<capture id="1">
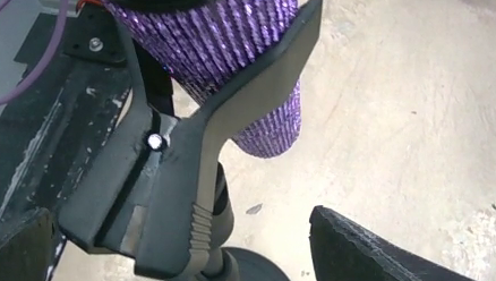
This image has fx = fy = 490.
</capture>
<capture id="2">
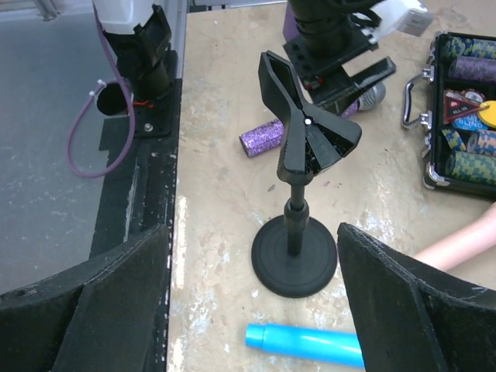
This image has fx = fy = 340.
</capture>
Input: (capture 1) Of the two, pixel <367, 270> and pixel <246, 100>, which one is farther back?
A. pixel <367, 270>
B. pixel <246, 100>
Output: B
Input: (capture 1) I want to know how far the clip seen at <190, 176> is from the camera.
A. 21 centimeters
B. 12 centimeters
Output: B
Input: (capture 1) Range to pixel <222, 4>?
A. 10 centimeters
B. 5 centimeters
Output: A
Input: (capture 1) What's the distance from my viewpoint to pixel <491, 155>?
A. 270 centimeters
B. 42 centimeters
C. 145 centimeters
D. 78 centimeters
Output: B
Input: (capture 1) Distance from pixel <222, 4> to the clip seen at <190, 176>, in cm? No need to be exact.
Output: 4 centimeters.
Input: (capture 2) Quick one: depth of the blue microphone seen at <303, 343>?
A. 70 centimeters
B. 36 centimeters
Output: B
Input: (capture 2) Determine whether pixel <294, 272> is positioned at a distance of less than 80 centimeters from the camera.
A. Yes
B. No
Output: A
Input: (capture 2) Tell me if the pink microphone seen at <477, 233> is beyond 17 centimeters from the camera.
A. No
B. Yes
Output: B
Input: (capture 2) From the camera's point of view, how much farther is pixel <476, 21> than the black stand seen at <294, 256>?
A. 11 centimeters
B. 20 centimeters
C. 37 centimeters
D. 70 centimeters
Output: B
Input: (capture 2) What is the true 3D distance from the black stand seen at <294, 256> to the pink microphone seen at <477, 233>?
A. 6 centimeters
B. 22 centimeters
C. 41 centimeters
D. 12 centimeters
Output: B
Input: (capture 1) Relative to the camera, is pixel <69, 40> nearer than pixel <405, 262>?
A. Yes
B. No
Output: B
